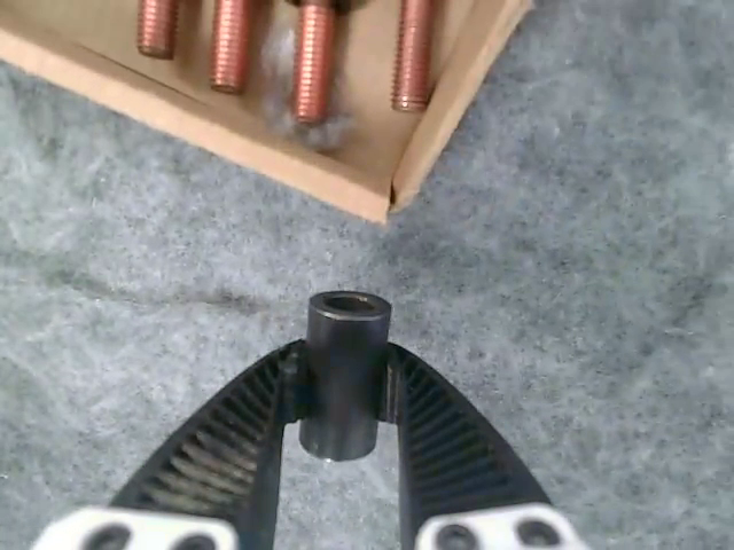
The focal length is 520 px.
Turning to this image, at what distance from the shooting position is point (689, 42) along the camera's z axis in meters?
0.142

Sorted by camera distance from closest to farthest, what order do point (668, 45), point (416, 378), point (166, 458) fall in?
point (166, 458) < point (416, 378) < point (668, 45)

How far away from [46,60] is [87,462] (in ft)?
0.396

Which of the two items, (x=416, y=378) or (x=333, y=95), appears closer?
(x=416, y=378)

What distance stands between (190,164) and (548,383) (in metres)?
0.125

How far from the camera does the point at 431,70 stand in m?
0.141

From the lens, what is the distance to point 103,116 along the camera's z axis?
0.490 ft

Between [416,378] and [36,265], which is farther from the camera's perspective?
[36,265]

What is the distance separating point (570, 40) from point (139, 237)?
13.6 cm

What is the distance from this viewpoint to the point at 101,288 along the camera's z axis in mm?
157

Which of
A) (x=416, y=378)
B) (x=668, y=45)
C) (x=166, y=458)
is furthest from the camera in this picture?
(x=668, y=45)

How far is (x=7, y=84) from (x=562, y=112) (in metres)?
0.159

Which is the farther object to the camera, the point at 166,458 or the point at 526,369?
the point at 526,369

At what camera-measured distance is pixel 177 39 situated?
138 millimetres

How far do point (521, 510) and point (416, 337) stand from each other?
8.0cm

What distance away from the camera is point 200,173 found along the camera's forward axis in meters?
0.151

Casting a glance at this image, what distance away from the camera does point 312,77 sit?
0.134 m

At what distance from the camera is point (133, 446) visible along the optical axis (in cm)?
16.2

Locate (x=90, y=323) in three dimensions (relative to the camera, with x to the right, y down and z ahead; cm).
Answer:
(-8.7, 1.5, 15.8)

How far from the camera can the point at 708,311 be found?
15.3 centimetres

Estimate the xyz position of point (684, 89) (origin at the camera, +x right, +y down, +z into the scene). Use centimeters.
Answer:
(8.5, -5.2, 14.4)

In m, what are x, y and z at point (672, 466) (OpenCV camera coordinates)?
(0.091, 0.059, 0.160)

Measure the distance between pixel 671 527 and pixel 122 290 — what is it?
18.5 centimetres
